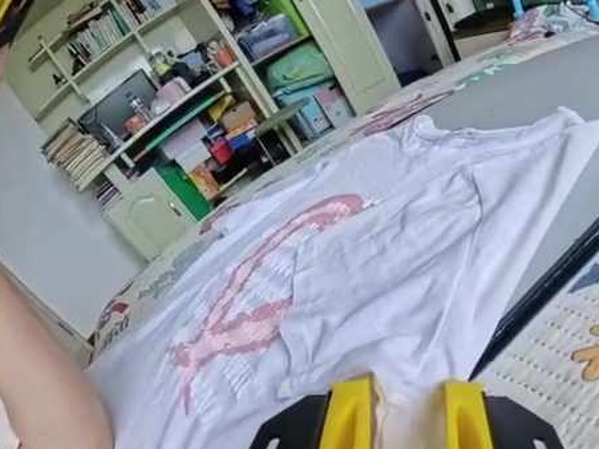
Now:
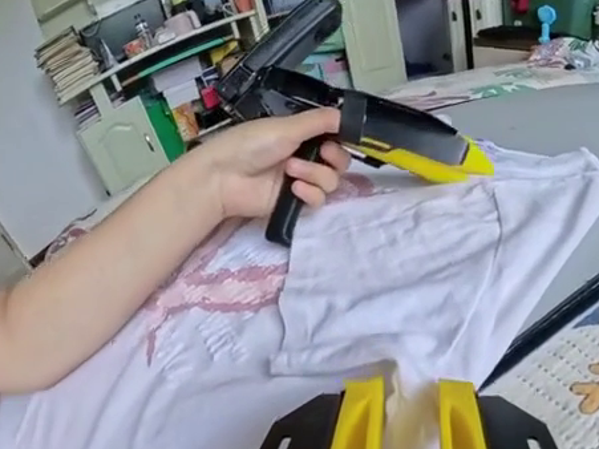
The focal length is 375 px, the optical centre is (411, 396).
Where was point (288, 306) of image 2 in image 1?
[289, 332]
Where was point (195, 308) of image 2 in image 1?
[220, 355]
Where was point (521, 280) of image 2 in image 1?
[506, 257]
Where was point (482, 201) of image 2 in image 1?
[463, 187]
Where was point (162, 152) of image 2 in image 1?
[189, 214]
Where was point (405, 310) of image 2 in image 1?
[391, 313]
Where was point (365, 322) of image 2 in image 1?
[356, 333]
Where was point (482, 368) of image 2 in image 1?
[469, 355]
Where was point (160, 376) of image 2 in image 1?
[195, 422]
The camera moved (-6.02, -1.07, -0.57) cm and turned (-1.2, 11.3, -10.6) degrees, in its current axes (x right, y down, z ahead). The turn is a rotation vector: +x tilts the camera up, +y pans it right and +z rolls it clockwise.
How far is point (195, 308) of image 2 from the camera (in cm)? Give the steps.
Match in image 1: (220, 355)
Lens distortion: too large to triangulate
Estimated depth ≈ 39.2 cm
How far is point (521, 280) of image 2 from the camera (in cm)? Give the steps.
Match in image 1: (506, 257)
Lens distortion: too large to triangulate
Estimated depth ≈ 33.8 cm
